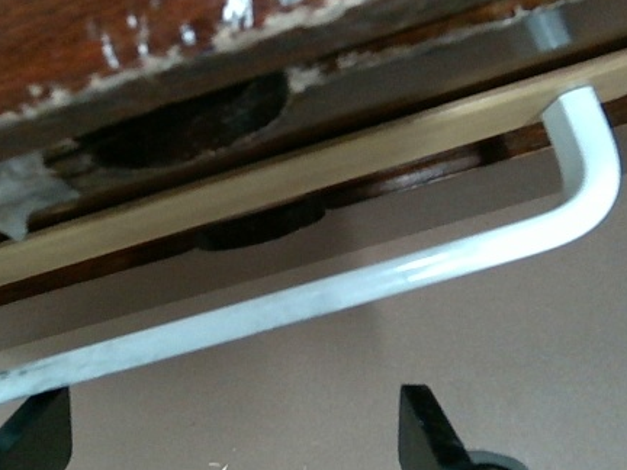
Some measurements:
(1) Is the spot at pixel (x=553, y=5) less than 4 centimeters from the camera? Answer yes or no.
Solution: No.
(2) Is the spot at pixel (x=367, y=71) less than 5 centimeters from the camera? Answer yes or no.
Solution: No.
(3) Is the spot at pixel (x=306, y=63) less than 20 centimeters from the camera? Answer yes or no.
Solution: Yes.
(4) Is the spot at pixel (x=93, y=61) less than 5.5 centimeters from the camera? Answer yes or no.
Solution: No.
(5) Is the spot at pixel (x=555, y=340) less than 10 centimeters from the camera? Answer yes or no.
Solution: No.
